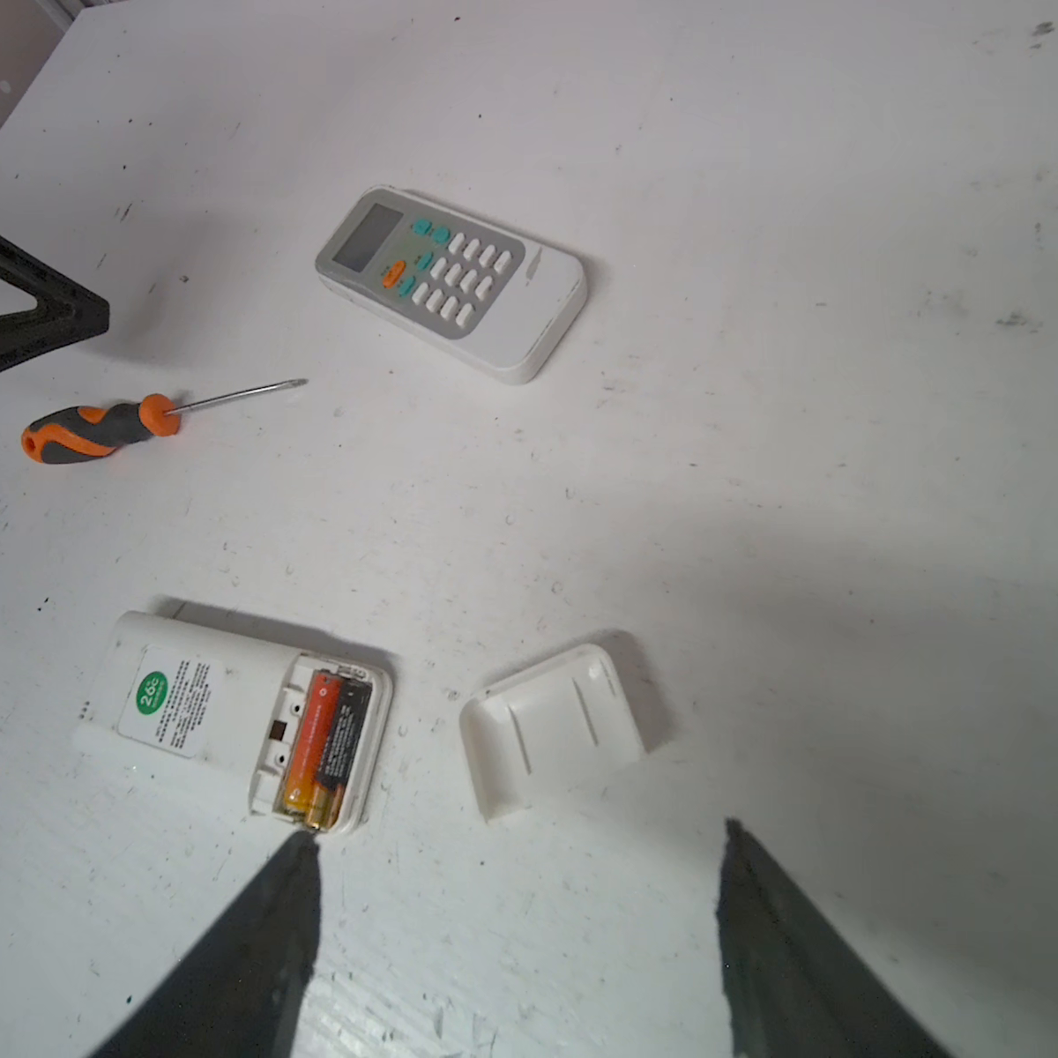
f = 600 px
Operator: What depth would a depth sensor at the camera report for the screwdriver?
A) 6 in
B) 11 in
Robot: B
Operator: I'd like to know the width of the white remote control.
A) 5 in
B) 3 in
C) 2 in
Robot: C
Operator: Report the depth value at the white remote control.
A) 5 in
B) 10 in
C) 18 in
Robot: B
